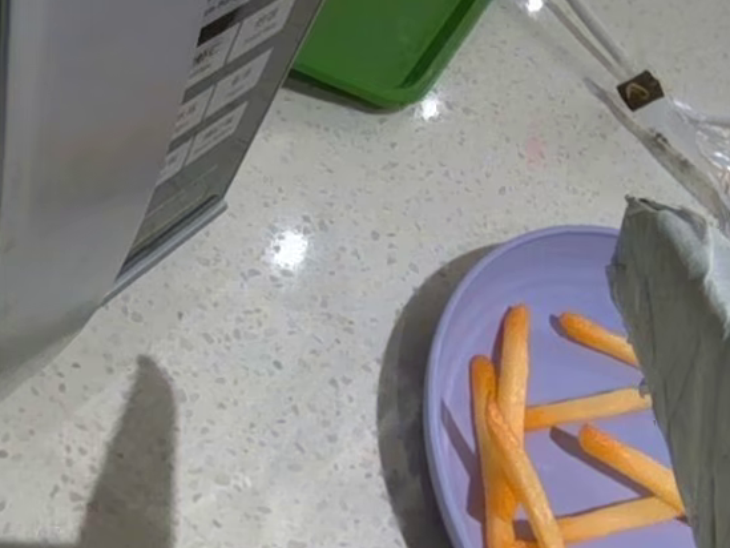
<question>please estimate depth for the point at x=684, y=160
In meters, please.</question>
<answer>Estimated at 0.451 meters.</answer>
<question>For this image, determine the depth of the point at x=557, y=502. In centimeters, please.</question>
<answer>About 31.2 centimeters.</answer>
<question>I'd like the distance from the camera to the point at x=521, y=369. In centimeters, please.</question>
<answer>The camera is 32.1 centimeters from the point at x=521, y=369.</answer>
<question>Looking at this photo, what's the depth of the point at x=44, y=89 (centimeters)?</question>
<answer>It's 10.8 centimeters away.</answer>
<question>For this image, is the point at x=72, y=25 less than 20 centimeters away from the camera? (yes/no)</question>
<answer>yes</answer>
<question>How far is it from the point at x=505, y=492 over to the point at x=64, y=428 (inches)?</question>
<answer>5.7 inches</answer>
